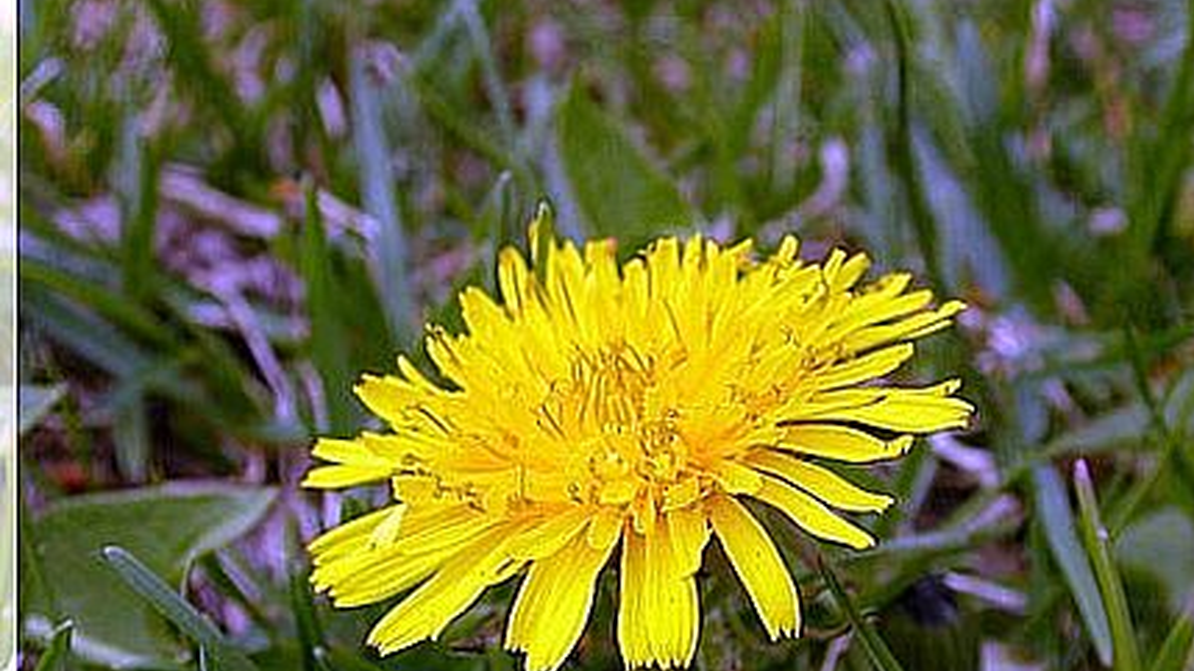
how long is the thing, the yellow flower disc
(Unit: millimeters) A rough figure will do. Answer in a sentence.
A ruler laid along the yellow flower disc would read about 40mm.
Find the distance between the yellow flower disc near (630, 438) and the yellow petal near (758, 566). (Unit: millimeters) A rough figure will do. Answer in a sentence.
The estimated distance from the yellow petal near (758, 566) to the yellow flower disc near (630, 438) is 11mm.
